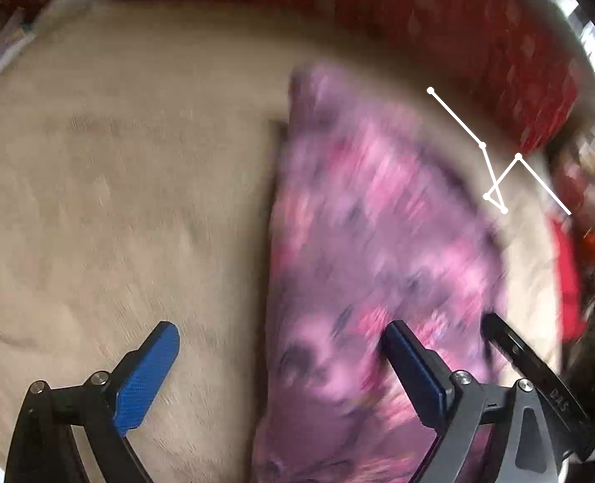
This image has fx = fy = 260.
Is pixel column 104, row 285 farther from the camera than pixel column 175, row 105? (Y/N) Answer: N
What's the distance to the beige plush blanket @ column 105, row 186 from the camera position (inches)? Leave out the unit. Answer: 5.1
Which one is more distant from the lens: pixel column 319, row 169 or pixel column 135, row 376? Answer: pixel column 319, row 169
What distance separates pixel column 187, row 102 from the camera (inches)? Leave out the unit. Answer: 6.7
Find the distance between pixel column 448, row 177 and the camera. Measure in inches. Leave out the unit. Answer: 6.3
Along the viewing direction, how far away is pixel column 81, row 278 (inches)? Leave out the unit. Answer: 4.2
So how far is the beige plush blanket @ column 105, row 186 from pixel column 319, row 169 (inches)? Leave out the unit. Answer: 5.2
